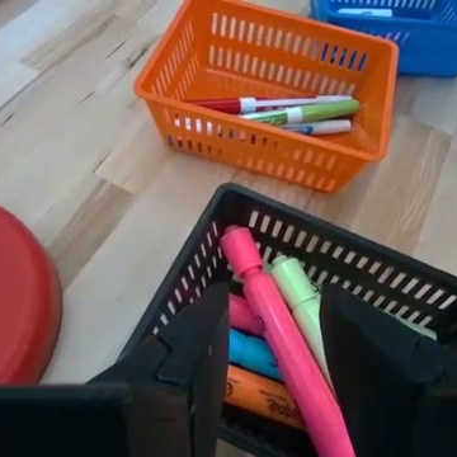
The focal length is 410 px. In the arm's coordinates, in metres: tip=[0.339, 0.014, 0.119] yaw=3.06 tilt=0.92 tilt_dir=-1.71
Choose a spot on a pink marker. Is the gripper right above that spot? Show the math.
Pink marker: pixel (241, 316)
Spot straight below the gripper: (246, 392)
Offset right in the picture ≈ -0.002 m
Offset up in the picture ≈ 0.038 m
Picture right, in the arm's axes = (cos(yaw), sin(yaw)) = (cos(3.06), sin(3.06)) = (-0.997, 0.082)
Picture up, in the arm's axes = (-sin(yaw), cos(yaw)) = (-0.082, -0.997)
Move = offset right × picture right + offset up × picture up = -0.002 × (-0.997, 0.082) + 0.038 × (-0.082, -0.997) = (-0.001, -0.038) m
Goal = tip + move = (0.339, 0.014) + (-0.001, -0.038) = (0.338, -0.024) m
Distance to move = √((-0.001)² + (-0.038)²) = 0.038 m
Lined up (within 0.02 m)? 0.038 ≥ 0.02, so no
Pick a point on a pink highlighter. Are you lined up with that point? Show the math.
Pink highlighter: pixel (306, 385)
Spot straight below the gripper: (246, 392)
Offset right in the picture ≈ 0.026 m
Offset up in the picture ≈ 0.000 m
Picture right, in the arm's axes = (cos(yaw), sin(yaw)) = (cos(3.06), sin(3.06)) = (-0.997, 0.082)
Picture up, in the arm's axes = (-sin(yaw), cos(yaw)) = (-0.082, -0.997)
Move = offset right × picture right + offset up × picture up = 0.026 × (-0.997, 0.082) + 0.000 × (-0.082, -0.997) = (-0.026, 0.002) m
Goal = tip + move = (0.339, 0.014) + (-0.026, 0.002) = (0.313, 0.016) m
Distance to move = √((-0.026)² + 0.002²) = 0.026 m
Lined up (within 0.02 m)? 0.026 ≥ 0.02, so no
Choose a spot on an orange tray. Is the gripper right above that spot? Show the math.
Orange tray: pixel (241, 50)
Spot straight below the gripper: (246, 392)
Offset right in the picture ≈ -0.002 m
Offset up in the picture ≈ 0.246 m
Picture right, in the arm's axes = (cos(yaw), sin(yaw)) = (cos(3.06), sin(3.06)) = (-0.997, 0.082)
Picture up, in the arm's axes = (-sin(yaw), cos(yaw)) = (-0.082, -0.997)
Move = offset right × picture right + offset up × picture up = -0.002 × (-0.997, 0.082) + 0.246 × (-0.082, -0.997) = (-0.018, -0.245) m
Goal = tip + move = (0.339, 0.014) + (-0.018, -0.245) = (0.321, -0.231) m
Distance to move = √((-0.018)² + (-0.245)²) = 0.246 m
Lined up (within 0.02 m)? 0.246 ≥ 0.02, so no
